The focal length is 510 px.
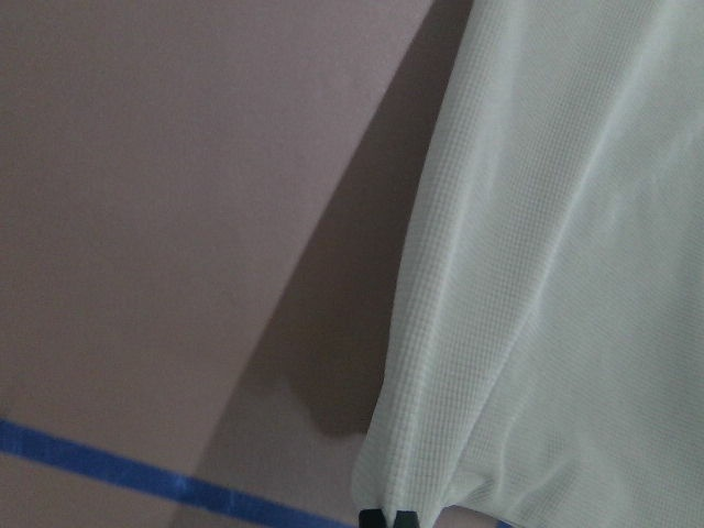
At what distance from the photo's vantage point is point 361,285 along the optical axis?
20.6cm

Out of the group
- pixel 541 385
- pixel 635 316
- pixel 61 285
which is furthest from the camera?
pixel 635 316

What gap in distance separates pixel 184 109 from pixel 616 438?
246 mm

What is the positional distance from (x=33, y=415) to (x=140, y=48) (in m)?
0.12

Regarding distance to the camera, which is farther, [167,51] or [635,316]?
[635,316]

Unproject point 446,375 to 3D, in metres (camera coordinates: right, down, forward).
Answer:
(0.034, 0.039, 0.186)

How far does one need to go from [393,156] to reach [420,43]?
49 millimetres

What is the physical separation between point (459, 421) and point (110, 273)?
12.9cm

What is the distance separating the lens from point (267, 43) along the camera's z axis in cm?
18.4

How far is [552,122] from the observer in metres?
0.23

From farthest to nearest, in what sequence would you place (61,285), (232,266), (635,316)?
1. (635,316)
2. (232,266)
3. (61,285)

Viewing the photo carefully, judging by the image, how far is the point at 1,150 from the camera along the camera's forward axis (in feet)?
0.50

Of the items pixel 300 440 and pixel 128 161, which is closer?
pixel 128 161

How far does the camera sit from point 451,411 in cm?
18.1

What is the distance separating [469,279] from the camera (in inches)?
8.03

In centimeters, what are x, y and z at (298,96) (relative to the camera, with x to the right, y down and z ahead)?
(-2.0, -6.3, 19.0)

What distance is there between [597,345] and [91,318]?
22.3 cm

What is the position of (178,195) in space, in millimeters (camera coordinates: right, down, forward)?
(-59, -24, 174)

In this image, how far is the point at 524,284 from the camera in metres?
0.21

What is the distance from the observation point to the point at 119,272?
0.551 ft

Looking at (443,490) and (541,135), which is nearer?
(443,490)

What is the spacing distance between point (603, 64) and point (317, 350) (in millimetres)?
190

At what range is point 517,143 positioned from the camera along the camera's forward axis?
223 mm
